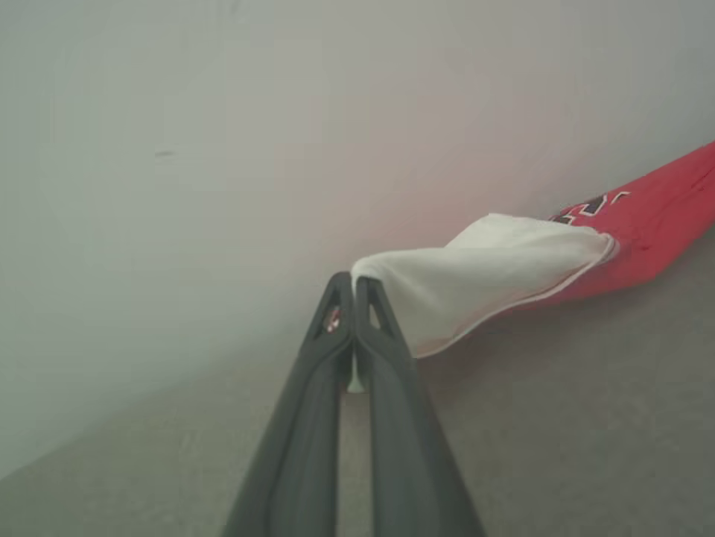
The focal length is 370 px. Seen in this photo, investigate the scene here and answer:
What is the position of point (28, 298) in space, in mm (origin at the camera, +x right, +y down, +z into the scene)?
(-358, 33, 395)

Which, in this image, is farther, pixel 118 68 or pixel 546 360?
pixel 118 68

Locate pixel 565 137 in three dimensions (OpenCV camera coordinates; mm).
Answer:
(247, -156, 417)

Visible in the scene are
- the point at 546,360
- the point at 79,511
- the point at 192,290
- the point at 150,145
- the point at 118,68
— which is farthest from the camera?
the point at 192,290

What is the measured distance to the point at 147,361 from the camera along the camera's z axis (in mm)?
460

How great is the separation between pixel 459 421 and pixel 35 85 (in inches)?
16.75

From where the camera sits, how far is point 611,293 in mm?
248

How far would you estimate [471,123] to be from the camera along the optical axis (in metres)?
0.39

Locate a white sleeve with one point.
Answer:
(481,280)

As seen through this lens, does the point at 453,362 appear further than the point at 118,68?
No

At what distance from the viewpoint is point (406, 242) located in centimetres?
44.3

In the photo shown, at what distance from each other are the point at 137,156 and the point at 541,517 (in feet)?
1.34

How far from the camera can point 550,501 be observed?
161 millimetres

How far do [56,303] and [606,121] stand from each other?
0.67m

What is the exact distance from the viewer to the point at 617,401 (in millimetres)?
186

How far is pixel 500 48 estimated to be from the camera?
355 millimetres

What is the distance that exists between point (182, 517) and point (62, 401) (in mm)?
375

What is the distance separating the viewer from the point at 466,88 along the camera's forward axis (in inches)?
14.51
